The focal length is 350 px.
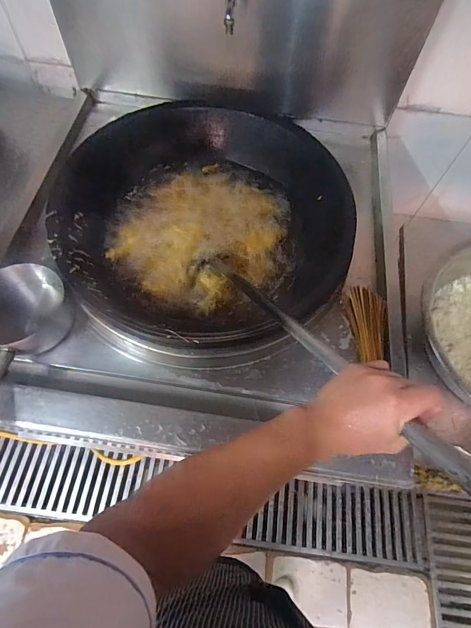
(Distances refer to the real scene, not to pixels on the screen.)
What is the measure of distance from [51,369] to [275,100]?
45.02 inches

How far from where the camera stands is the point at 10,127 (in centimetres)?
112.5

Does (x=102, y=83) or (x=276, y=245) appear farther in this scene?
(x=102, y=83)

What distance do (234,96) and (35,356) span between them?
1020 millimetres

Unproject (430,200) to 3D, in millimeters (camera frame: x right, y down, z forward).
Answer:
(836, -488, 1489)

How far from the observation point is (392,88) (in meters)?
1.077

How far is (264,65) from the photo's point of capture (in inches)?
44.64

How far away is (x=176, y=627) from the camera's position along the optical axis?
1.406ft

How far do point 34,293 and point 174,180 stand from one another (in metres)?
0.538

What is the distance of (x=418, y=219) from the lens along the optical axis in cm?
156.5

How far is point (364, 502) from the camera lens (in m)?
1.461

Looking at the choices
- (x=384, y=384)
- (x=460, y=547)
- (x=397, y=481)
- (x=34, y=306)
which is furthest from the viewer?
(x=460, y=547)

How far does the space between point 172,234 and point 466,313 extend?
789mm

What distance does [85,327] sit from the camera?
2.789 feet

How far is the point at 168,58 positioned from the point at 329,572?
1931 millimetres

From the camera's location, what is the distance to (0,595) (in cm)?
23.4

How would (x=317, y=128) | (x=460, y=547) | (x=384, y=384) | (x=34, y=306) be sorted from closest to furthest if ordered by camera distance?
(x=384, y=384) → (x=34, y=306) → (x=317, y=128) → (x=460, y=547)

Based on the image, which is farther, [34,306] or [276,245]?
[276,245]

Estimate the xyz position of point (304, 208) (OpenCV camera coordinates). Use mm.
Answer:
(205, -313, 1034)

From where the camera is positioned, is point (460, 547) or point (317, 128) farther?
point (460, 547)

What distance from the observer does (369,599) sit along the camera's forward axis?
132.1cm

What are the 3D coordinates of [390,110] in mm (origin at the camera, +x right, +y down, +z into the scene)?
(492, -644, 1100)

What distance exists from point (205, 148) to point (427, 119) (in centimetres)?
78.8
